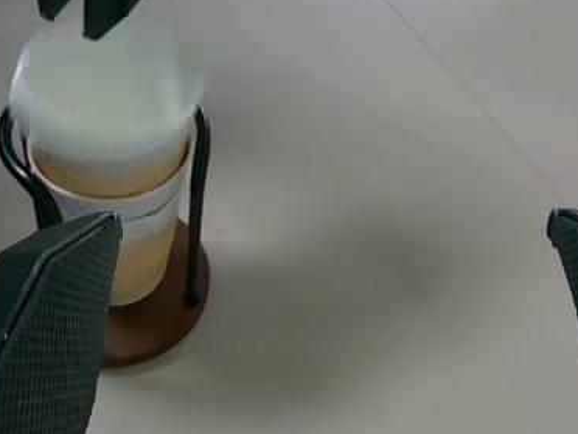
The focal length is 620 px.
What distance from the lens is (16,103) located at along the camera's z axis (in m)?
0.226

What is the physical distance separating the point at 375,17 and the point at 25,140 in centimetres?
41.2

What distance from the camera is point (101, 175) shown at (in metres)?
0.236

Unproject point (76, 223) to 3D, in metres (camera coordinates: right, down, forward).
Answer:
(-0.032, 0.001, 0.093)

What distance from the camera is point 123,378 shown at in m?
0.318

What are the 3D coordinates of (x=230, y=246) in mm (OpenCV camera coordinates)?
(-36, 18, 378)

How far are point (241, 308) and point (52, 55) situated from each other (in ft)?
0.595

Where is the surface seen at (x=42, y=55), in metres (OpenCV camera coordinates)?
(-0.094, -0.062, 0.227)

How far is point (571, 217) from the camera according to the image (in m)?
0.100

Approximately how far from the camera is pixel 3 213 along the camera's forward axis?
366 millimetres

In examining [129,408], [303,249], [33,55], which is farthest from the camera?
[303,249]

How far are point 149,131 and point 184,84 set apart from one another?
0.024 meters

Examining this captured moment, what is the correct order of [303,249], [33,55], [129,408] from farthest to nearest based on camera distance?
[303,249] → [129,408] → [33,55]

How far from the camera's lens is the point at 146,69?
0.236m

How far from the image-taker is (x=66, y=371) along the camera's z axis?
0.255ft

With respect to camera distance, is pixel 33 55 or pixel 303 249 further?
pixel 303 249

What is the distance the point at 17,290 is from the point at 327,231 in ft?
1.096

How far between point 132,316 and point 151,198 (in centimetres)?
9.8

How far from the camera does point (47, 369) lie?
0.236 feet

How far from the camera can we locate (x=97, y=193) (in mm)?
244

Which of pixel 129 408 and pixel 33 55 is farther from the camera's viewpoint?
pixel 129 408

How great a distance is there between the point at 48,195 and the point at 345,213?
0.218 m
